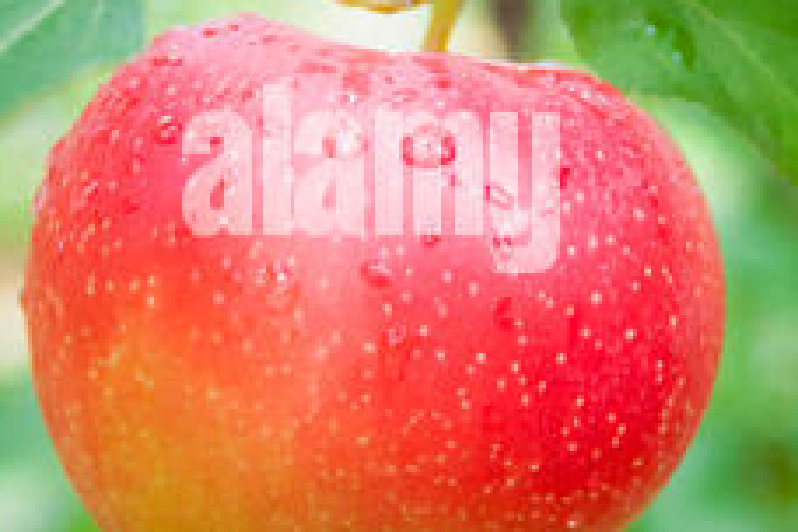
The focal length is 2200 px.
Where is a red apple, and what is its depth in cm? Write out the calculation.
Position in the image: (369, 320)
Opposite edges: (26, 292), (719, 348)
Size in pixels = √((719 - 26)² + (348 - 292)²) = 695 px
Physical size ≈ 7.2 cm
Depth = focal length · physical size / size in pixels = 2200 · 7.2 / 695 = 22.8 cm
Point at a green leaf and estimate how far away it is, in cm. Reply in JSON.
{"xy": [719, 19], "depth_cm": 25.9}
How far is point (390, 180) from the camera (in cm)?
22.3
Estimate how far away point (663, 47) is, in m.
0.263
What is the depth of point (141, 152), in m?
0.231
